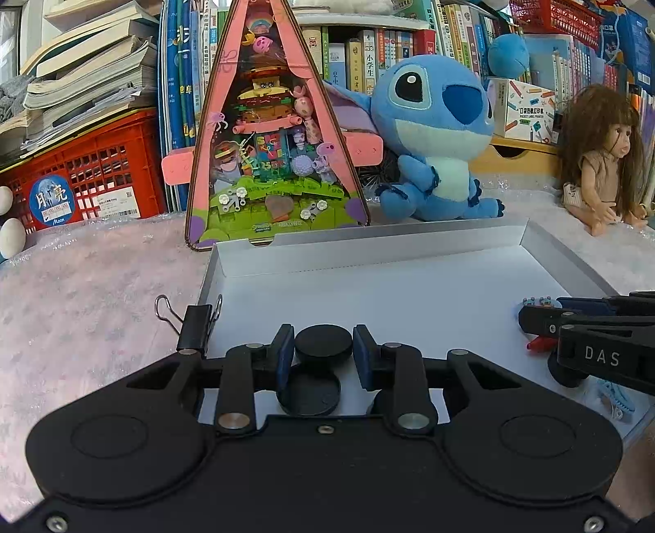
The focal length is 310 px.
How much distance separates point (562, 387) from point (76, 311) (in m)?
0.38

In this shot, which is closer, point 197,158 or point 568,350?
point 568,350

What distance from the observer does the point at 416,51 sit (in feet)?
1.09

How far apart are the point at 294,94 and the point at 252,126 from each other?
1.88 inches

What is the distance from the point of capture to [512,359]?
6.44 inches

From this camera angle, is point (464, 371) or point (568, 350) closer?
point (464, 371)

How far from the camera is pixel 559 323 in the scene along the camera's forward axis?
0.462 ft

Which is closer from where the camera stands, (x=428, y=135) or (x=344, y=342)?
(x=344, y=342)

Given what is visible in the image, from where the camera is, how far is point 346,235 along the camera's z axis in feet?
0.80

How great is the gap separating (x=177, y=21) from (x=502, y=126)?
47.5 cm

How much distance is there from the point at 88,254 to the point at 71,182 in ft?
0.41

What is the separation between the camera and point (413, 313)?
20.5 centimetres

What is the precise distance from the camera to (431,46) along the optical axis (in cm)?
31.0

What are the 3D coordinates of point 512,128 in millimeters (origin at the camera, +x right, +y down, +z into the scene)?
(292, -204, 382)

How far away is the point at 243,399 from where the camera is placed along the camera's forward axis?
0.225ft

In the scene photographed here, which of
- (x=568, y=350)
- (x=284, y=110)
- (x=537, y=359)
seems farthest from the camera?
(x=284, y=110)

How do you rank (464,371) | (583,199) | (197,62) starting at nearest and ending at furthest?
(464,371) < (197,62) < (583,199)

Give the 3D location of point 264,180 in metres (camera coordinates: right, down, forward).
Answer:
(-0.058, -0.074, 0.279)

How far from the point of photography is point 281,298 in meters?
0.22

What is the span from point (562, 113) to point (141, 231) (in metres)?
0.66

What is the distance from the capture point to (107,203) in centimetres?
32.6

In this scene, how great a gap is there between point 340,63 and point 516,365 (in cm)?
40.3

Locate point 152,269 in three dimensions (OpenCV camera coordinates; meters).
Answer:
(-0.161, 0.010, 0.252)
